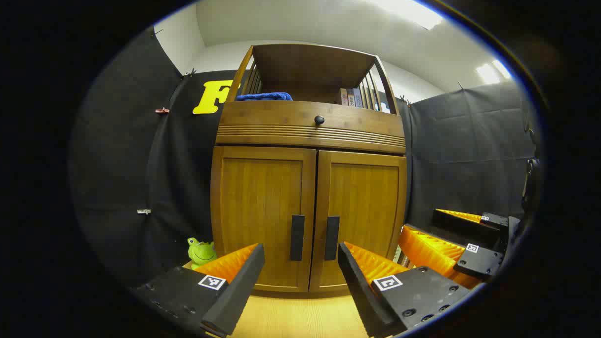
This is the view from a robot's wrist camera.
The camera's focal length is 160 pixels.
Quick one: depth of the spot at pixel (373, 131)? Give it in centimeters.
43.6
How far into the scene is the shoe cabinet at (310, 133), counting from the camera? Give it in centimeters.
43.0
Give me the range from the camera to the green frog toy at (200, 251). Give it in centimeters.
43.8
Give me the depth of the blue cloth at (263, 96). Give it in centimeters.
48.5
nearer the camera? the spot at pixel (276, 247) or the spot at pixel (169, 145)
spot at pixel (276, 247)
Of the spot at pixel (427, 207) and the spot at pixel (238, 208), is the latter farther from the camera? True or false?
False
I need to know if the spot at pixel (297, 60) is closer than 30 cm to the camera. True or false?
False
